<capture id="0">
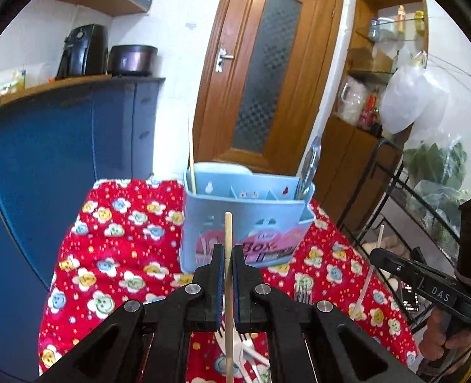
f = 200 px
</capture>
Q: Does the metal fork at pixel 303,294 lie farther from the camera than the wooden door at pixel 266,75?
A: No
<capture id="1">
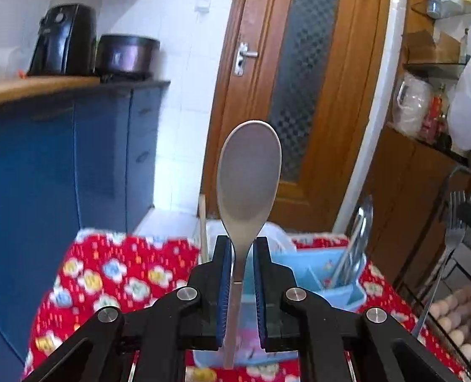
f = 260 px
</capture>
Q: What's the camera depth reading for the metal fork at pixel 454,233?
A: About 19 cm
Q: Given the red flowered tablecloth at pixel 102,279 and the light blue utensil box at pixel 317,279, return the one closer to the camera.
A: The light blue utensil box
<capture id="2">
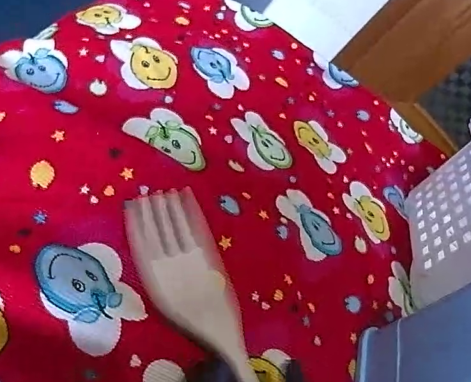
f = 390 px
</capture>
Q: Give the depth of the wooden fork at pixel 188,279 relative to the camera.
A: About 12 cm
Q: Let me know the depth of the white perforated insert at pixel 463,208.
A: About 19 cm
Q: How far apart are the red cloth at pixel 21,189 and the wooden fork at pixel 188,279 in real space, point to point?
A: About 6 cm
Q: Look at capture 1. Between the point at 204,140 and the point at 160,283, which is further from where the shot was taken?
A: The point at 204,140
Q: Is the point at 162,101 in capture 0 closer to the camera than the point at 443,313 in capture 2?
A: No
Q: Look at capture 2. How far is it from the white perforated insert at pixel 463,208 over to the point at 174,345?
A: About 16 cm
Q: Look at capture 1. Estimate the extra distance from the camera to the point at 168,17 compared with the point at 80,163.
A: About 44 cm
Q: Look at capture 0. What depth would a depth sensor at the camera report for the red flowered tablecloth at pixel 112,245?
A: About 27 cm
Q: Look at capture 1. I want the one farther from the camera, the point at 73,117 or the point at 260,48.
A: The point at 260,48
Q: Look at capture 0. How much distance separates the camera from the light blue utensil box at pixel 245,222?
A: About 23 cm
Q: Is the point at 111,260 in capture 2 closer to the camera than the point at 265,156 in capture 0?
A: Yes
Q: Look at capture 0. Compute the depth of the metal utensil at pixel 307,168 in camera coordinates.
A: About 29 cm
